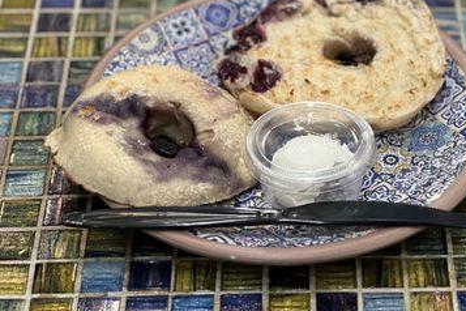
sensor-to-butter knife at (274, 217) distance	27.3 inches
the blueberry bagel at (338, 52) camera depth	31.0 inches
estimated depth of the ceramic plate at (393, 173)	28.8 inches
